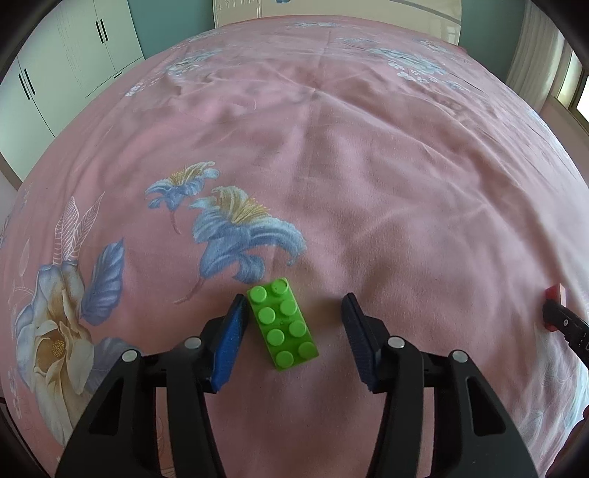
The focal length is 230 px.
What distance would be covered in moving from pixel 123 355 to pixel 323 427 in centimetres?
9.7

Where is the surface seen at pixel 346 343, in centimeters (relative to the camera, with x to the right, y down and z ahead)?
(2.5, 5.1, 10.6)

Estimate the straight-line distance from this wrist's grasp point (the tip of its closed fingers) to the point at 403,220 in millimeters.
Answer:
88

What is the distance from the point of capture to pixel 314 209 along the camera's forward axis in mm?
142

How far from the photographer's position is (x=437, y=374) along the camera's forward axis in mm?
61

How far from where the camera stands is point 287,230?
13.4 centimetres

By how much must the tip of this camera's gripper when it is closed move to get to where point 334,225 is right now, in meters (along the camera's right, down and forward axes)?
(0.023, -0.046, 0.006)

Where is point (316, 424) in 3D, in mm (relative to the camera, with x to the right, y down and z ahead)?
(10, 90, 86)

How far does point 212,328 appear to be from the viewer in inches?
3.38

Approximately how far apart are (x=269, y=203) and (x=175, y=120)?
0.184 meters

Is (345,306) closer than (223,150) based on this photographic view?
Yes

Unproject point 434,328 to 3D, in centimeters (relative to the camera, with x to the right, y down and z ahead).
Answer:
(7.9, 4.8, 10.5)

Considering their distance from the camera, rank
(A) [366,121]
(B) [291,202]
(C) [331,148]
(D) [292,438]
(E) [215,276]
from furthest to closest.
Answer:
(A) [366,121] → (C) [331,148] → (B) [291,202] → (E) [215,276] → (D) [292,438]

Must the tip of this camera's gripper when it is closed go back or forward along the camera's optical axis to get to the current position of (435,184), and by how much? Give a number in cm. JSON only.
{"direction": "forward", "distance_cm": 2.5}

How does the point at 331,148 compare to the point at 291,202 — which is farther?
the point at 331,148

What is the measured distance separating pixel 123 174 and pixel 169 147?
0.188 feet

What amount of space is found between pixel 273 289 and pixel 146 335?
0.292 ft

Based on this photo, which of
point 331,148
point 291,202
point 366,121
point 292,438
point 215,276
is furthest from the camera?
point 366,121

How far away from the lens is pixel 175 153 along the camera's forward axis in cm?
17.8

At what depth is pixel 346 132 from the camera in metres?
0.185

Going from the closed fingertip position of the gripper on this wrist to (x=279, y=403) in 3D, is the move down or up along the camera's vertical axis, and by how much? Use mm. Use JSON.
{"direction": "down", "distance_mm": 45}

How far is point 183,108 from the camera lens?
8.70 inches

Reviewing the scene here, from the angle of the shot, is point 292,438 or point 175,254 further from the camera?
point 175,254

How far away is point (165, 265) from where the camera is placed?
0.125m

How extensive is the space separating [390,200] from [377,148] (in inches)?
2.34

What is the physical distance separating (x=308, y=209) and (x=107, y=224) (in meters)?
0.173

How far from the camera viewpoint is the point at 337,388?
95 millimetres
